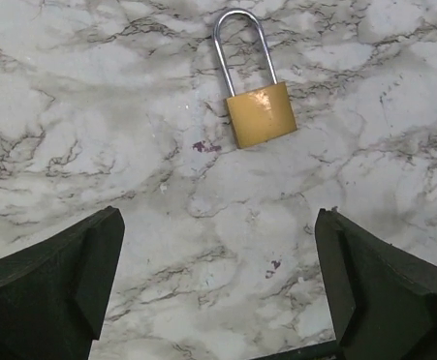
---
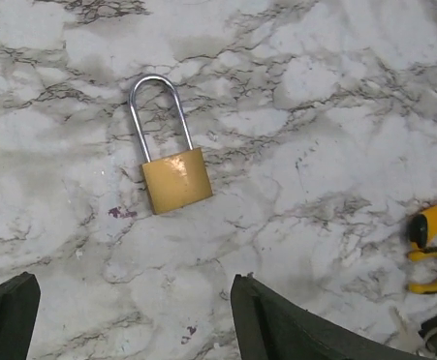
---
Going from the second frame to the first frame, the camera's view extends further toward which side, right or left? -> Left
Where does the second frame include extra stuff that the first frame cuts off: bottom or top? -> Top
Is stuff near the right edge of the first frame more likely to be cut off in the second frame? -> No
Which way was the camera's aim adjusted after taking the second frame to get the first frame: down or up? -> Down
